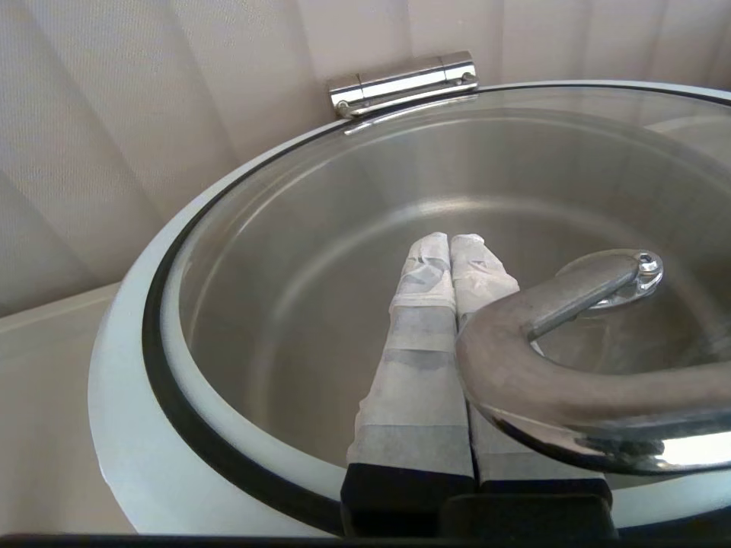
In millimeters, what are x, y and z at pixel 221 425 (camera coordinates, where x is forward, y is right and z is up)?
(149, -42, -45)

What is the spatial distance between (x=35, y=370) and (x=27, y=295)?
0.076 m

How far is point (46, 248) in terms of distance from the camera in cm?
43.8

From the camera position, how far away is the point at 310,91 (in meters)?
0.394

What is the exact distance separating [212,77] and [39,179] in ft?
0.512

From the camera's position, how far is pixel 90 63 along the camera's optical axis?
0.352m

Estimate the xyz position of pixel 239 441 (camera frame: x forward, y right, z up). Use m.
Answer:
(0.142, -0.035, -0.047)

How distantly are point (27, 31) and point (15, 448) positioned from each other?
28.9cm

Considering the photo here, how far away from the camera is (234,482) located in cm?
12.9

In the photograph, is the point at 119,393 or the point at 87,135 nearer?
the point at 119,393

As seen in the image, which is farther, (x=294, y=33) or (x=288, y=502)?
(x=294, y=33)

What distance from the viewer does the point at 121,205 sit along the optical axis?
0.427 metres

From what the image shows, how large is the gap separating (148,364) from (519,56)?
1.231 feet

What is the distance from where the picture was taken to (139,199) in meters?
0.426

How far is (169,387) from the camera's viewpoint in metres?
0.165

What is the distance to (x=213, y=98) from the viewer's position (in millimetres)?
384

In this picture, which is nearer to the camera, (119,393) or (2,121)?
(119,393)
